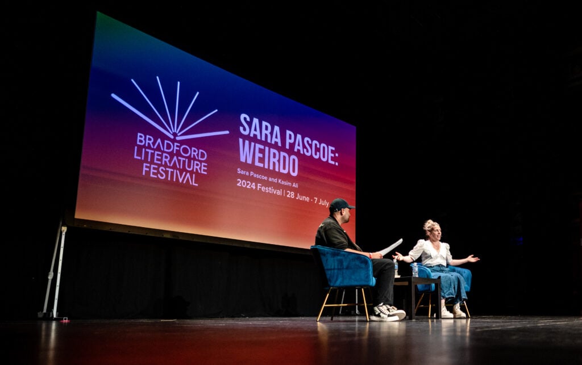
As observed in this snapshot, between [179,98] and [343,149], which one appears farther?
[343,149]

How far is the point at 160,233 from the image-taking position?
4.68 metres

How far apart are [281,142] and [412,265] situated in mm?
2098

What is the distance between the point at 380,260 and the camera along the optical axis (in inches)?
166

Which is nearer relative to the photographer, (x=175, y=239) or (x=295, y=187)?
(x=175, y=239)

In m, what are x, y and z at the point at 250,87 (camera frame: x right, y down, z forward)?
(-0.46, -1.10, 5.79)

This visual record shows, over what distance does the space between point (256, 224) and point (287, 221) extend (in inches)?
19.8

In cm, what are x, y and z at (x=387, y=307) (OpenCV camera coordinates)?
(78, 102, 406)

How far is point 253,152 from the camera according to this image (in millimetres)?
5609

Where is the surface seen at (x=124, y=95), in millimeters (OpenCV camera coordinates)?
(-1521, -796, 4570)

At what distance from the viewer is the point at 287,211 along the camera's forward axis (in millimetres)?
5910

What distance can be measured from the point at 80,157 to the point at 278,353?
133 inches

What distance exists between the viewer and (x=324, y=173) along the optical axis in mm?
6508

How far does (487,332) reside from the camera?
2.31 meters

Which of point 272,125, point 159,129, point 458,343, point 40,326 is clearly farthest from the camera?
point 272,125

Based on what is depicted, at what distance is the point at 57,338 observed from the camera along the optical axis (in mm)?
1924

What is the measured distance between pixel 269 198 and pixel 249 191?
30 cm

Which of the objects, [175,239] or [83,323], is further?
[175,239]

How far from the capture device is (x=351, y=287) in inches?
159

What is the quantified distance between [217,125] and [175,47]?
2.95ft

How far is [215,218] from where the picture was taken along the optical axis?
5160 millimetres

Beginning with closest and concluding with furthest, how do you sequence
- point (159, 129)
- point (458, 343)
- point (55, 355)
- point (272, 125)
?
point (55, 355) < point (458, 343) < point (159, 129) < point (272, 125)

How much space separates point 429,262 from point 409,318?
96 centimetres
